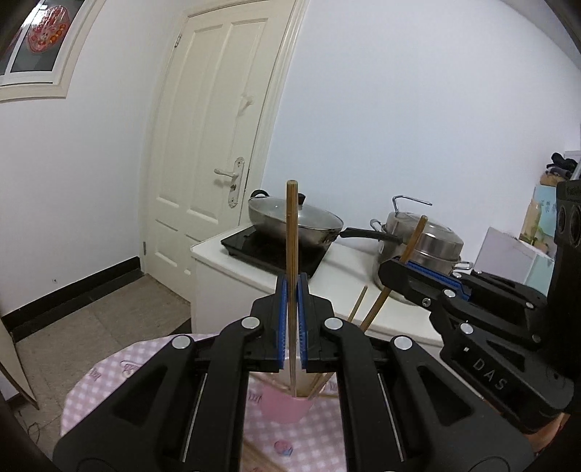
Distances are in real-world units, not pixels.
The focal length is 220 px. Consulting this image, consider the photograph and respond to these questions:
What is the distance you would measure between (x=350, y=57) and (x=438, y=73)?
1.335ft

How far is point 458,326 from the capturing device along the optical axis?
6.7cm

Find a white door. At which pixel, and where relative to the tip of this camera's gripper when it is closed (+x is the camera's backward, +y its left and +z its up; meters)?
(217, 145), offset (-0.937, 0.386, 0.442)

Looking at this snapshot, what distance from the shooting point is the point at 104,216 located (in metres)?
1.121

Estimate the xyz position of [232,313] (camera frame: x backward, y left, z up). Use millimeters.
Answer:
(-602, 174, -261)

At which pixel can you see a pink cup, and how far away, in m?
[286, 408], 0.235 m

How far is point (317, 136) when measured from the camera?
907 mm

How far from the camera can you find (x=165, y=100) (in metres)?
1.134

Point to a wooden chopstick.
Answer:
(292,225)

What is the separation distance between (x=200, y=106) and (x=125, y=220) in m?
0.981

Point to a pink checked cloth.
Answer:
(108,374)

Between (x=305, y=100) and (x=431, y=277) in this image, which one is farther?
(x=305, y=100)

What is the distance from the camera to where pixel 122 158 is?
113.9cm

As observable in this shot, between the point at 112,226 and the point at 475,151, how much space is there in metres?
2.143

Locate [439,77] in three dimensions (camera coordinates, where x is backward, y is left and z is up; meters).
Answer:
(-0.664, -0.645, 0.639)

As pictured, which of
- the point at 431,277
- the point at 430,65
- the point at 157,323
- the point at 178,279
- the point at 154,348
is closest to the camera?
the point at 431,277

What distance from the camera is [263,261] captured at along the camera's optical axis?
583 millimetres

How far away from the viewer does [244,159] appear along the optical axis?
1.031 meters

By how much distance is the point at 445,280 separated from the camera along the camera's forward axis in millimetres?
110

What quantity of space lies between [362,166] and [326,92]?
36.2cm

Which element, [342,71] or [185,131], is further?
[185,131]
